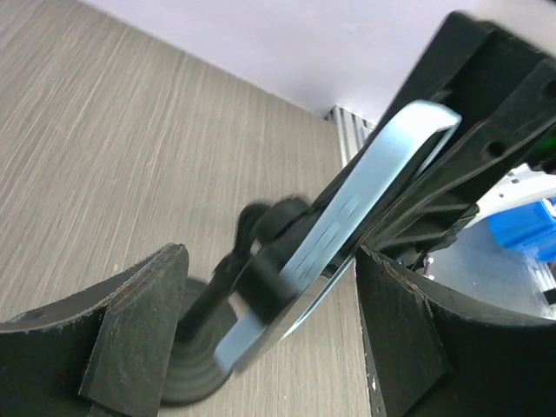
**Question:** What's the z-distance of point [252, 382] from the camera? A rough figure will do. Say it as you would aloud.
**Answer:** Thirty-two centimetres

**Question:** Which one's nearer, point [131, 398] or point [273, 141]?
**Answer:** Point [131, 398]

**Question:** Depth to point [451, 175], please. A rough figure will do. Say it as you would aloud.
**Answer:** Sixteen centimetres

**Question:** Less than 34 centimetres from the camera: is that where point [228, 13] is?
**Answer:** No

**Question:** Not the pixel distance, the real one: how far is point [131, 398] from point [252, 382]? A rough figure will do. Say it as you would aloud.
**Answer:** Twenty-six centimetres

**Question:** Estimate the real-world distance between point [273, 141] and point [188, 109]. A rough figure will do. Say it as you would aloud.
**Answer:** Thirteen centimetres

